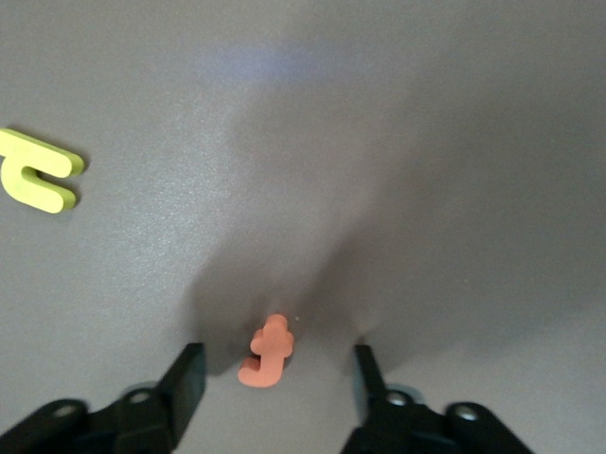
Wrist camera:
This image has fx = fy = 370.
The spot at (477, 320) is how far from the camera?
About 14.7 cm
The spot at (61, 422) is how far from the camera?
About 9.9 cm
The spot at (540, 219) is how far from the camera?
About 13.7 cm
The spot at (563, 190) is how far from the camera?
About 13.5 cm
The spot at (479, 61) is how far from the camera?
About 12.6 cm
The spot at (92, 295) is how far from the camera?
About 15.2 cm
